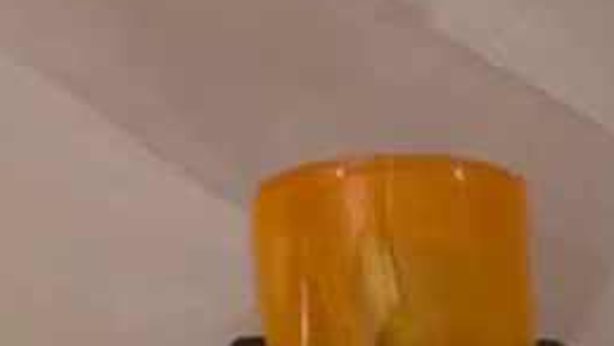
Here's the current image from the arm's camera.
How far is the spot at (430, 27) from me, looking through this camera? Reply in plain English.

The camera sees the spot at (430, 27) at a depth of 5.6 inches.

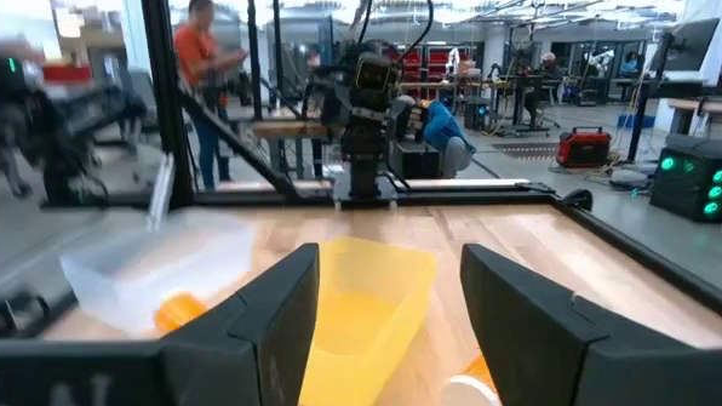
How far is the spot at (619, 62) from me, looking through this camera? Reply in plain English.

The camera sees the spot at (619, 62) at a depth of 196.0 inches.

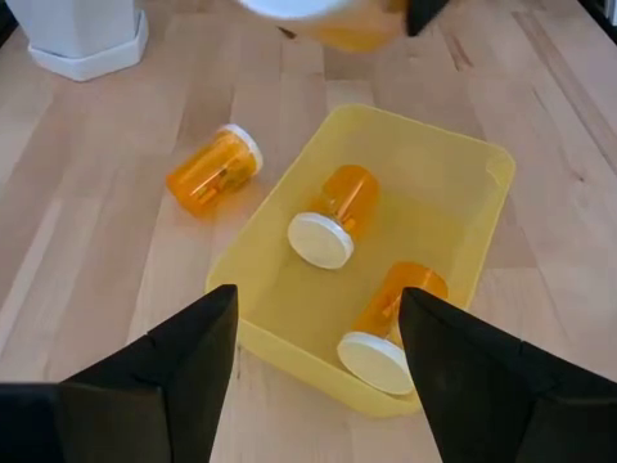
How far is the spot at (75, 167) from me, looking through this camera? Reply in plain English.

The camera sees the spot at (75, 167) at a depth of 14.1 inches.

